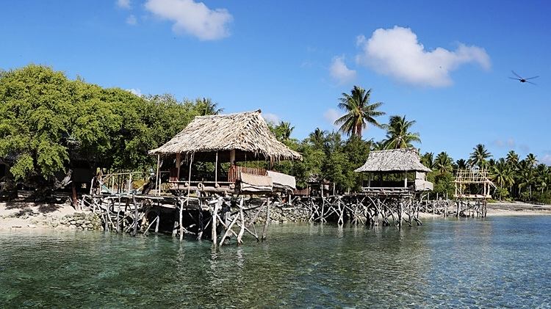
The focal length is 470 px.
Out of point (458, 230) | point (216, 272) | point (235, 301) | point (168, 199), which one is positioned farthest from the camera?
point (458, 230)

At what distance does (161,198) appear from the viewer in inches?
977

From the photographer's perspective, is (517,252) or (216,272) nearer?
(216,272)

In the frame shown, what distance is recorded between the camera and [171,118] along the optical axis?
3256 centimetres

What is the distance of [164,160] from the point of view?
28234 millimetres

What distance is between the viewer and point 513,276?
1770cm

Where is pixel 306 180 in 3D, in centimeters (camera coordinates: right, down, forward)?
(292, 240, 4416)

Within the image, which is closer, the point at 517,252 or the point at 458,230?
the point at 517,252

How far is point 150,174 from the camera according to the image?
108 feet

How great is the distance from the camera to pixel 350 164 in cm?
4753

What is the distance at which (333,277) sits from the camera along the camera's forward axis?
16.2m

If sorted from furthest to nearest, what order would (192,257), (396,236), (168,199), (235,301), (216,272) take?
(396,236) > (168,199) > (192,257) > (216,272) > (235,301)

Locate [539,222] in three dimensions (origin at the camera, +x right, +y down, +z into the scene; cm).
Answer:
(2894, 749, 5178)

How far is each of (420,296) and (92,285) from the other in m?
9.71

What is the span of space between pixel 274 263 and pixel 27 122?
55.9 ft

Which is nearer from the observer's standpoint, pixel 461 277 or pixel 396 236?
pixel 461 277

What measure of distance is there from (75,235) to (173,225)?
17.7ft

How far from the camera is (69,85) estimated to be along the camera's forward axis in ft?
94.4

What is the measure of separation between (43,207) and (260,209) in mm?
13898

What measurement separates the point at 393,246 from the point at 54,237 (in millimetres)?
17510

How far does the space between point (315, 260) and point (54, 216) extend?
17.3m

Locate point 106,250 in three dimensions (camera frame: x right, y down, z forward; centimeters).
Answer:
(-722, 412, 2025)

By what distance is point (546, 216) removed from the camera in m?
69.0
